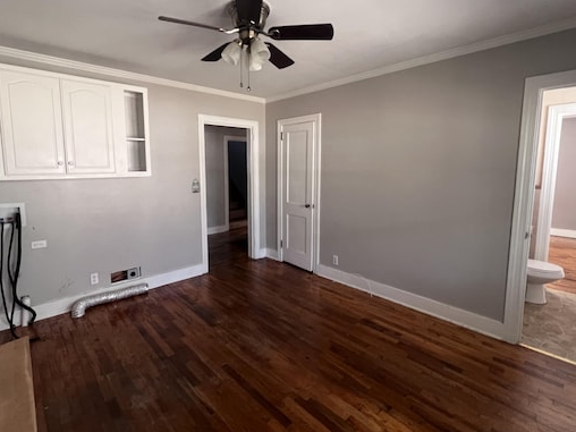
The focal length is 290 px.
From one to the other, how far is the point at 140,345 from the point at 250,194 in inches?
105

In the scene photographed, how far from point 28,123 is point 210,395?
8.88 ft

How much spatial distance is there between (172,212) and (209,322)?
1546 mm

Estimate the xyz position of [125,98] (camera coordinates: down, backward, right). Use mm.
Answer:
(-1350, -3108, -1865)

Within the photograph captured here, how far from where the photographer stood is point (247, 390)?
2041 millimetres

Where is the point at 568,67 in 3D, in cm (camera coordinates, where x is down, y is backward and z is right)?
(-111, -214, 207)

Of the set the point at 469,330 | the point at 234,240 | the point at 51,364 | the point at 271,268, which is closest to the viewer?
the point at 51,364

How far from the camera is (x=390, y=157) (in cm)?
319

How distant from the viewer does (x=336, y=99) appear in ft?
11.6

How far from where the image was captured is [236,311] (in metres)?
3.09

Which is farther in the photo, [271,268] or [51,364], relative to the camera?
[271,268]

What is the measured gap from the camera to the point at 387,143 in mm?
3191

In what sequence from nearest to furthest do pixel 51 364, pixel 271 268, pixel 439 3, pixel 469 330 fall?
pixel 439 3
pixel 51 364
pixel 469 330
pixel 271 268

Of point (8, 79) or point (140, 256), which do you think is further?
point (140, 256)

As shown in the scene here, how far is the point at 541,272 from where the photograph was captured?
10.6 ft

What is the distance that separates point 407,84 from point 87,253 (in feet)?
12.7

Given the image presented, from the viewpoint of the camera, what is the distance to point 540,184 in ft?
13.8

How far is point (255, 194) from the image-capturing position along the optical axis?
14.9ft

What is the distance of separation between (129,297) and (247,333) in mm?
1612

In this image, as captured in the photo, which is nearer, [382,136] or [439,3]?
[439,3]

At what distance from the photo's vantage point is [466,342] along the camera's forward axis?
8.66 feet

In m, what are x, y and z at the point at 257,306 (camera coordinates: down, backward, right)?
(0.98, -3.20, -0.34)

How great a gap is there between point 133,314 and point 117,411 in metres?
1.28
